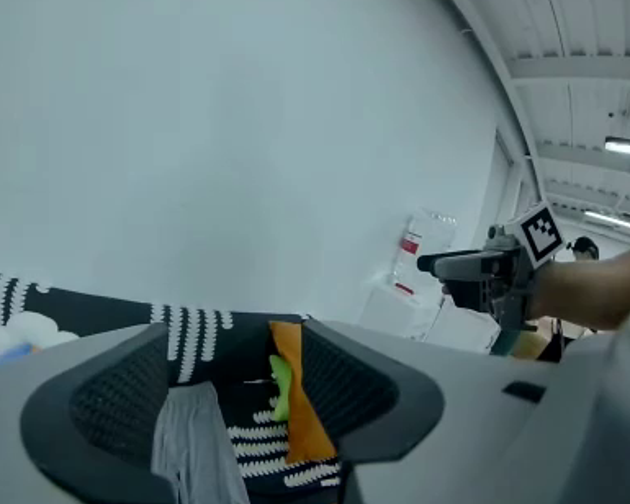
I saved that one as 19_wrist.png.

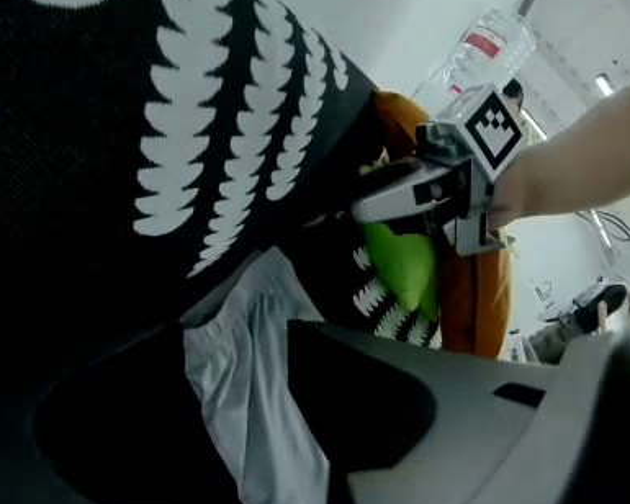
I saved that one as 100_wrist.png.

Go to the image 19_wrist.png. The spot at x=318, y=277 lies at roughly forty-seven inches from the camera.
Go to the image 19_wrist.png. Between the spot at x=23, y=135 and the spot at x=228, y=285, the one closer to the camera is the spot at x=23, y=135.
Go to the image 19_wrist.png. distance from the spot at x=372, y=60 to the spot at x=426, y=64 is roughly twenty-two inches
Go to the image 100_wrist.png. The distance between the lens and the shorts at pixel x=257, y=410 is nine inches.
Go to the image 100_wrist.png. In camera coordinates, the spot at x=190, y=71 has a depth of four inches.
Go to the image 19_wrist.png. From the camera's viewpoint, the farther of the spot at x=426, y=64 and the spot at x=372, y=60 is the spot at x=426, y=64.
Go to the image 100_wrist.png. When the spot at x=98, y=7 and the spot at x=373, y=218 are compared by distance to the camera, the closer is the spot at x=98, y=7.
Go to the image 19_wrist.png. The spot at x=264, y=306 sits forty-two inches from the camera.
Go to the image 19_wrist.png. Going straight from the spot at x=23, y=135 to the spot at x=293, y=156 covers thirty-seven inches.
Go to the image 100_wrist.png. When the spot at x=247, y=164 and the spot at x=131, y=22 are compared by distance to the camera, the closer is the spot at x=131, y=22.
